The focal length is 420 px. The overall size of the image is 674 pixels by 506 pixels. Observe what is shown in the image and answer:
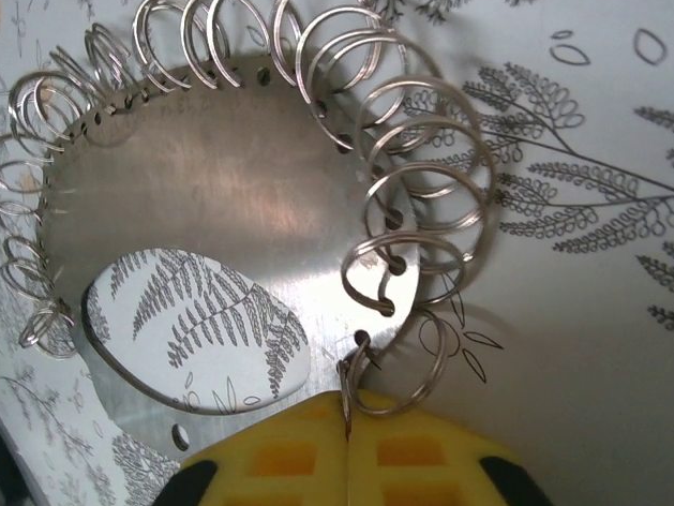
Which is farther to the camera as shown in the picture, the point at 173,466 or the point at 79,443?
the point at 79,443

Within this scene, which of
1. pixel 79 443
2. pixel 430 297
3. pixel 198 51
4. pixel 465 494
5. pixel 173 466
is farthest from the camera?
pixel 79 443

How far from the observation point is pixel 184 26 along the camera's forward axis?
109mm

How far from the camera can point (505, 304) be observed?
0.246ft

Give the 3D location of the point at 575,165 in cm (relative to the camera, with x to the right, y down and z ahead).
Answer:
(3.8, -1.4, 6.6)

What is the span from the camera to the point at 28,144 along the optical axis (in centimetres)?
18.1

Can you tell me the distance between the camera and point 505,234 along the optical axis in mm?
74

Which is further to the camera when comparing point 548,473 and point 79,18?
point 79,18

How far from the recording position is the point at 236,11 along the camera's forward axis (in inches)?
4.12

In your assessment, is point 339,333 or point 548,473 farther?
point 339,333

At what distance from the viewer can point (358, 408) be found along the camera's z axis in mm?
79

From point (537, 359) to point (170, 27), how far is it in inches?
4.99

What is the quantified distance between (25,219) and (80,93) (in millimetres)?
78

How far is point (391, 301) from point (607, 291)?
0.125 ft

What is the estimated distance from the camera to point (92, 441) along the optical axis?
178 millimetres

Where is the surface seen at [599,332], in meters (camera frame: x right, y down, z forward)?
(0.043, 0.013, 0.067)

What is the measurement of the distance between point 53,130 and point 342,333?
14.9cm

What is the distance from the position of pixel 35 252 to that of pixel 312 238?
14.9 cm

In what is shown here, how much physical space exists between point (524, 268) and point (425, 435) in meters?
0.03

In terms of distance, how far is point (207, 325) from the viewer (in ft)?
0.41

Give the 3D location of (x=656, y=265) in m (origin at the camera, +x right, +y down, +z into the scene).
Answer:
(0.048, 0.002, 0.062)

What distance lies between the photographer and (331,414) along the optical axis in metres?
0.08

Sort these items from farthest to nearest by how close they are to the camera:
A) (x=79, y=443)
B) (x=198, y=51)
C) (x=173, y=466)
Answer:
(x=79, y=443), (x=173, y=466), (x=198, y=51)
